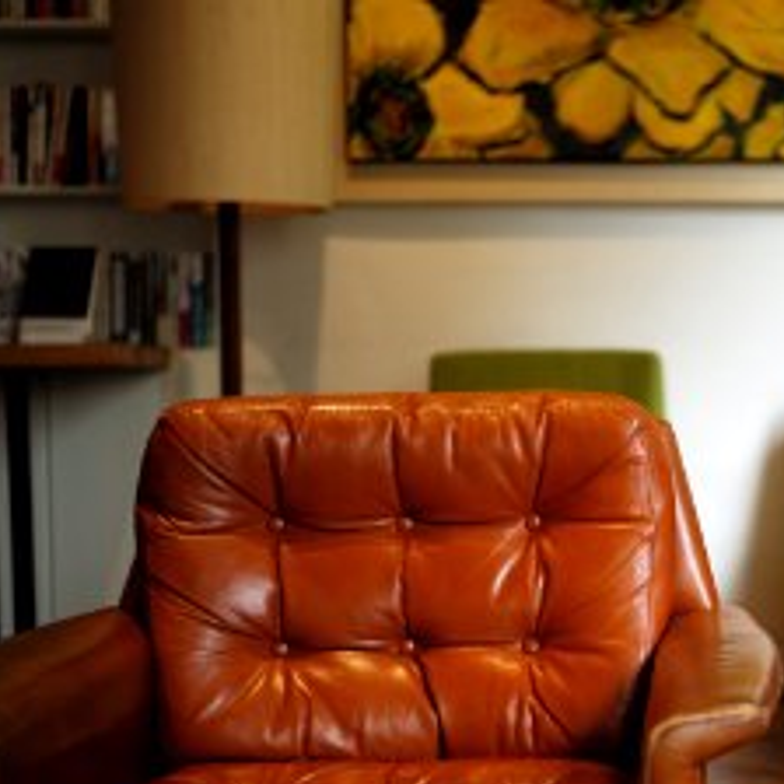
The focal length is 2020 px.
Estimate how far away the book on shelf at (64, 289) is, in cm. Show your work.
Opposite edges: (59, 245), (59, 344)
Actual size ≈ 23.6 cm
Size in the image = 344 − 245 = 99 px
Distance = focal length × actual size ÷ size in the image = 2020 × 23.6 ÷ 99 = 481.5 cm
